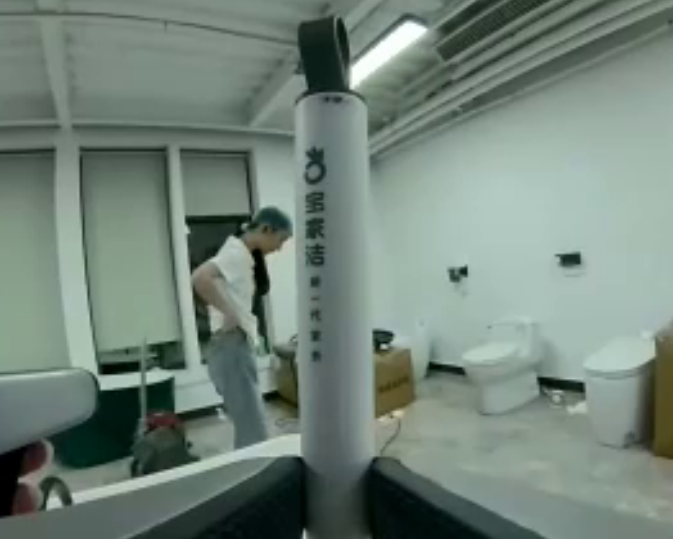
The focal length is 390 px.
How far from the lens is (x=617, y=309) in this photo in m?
2.198

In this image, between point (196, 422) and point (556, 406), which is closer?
point (556, 406)

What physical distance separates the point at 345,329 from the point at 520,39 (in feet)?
8.859

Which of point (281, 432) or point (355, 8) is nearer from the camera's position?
point (355, 8)

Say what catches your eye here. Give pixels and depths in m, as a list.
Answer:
- standing person (232, 327): 1.597 m

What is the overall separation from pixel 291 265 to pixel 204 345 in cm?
107.4

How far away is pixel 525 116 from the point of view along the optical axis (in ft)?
8.563

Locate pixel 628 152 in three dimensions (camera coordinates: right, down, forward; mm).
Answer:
(1827, -729, 2022)

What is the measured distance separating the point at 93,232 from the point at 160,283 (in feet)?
2.276

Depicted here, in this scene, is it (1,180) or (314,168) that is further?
(1,180)

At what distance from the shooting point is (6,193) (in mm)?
2475

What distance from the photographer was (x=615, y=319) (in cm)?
221.7

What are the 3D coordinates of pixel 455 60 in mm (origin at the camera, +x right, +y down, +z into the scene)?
(801, -1408, 2341)

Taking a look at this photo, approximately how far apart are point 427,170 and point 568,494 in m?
2.862

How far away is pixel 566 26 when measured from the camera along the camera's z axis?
1852 millimetres

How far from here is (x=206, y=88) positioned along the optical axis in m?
2.799

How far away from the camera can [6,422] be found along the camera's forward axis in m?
0.116

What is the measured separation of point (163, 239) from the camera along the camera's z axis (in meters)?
3.152
